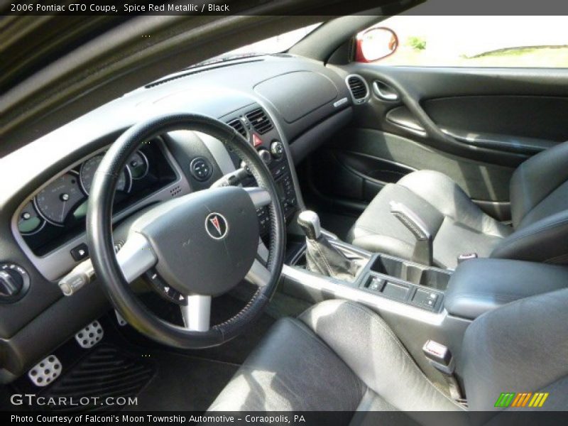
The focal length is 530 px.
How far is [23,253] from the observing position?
3.90 ft

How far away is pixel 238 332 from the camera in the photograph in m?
1.17

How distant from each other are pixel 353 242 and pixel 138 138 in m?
1.02

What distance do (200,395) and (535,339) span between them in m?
1.20

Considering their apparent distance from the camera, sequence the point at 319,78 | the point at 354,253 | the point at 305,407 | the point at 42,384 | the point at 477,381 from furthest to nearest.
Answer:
the point at 319,78, the point at 354,253, the point at 42,384, the point at 305,407, the point at 477,381

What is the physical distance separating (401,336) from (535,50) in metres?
1.45

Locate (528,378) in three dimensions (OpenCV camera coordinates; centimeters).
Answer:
(44, 30, 96)

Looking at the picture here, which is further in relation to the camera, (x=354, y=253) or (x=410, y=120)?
(x=410, y=120)

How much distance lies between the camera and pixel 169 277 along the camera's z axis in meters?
1.07

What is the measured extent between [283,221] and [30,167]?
60cm

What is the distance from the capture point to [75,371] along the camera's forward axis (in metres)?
1.59

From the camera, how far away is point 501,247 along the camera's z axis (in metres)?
1.45

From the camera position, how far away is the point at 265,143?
1.96m

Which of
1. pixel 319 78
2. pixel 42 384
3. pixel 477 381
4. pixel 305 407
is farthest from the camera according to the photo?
pixel 319 78

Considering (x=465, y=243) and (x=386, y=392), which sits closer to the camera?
(x=386, y=392)

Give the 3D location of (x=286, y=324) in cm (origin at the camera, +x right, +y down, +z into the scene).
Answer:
(1, 30, 144)

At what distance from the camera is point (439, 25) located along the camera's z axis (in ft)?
6.75

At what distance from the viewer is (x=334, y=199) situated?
272 centimetres

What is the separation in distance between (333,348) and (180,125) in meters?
0.69

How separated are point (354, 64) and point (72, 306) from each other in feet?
6.11

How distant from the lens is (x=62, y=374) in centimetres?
155

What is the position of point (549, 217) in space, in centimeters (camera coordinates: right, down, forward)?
(68, 1, 136)

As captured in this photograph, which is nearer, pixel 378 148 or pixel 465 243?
pixel 465 243
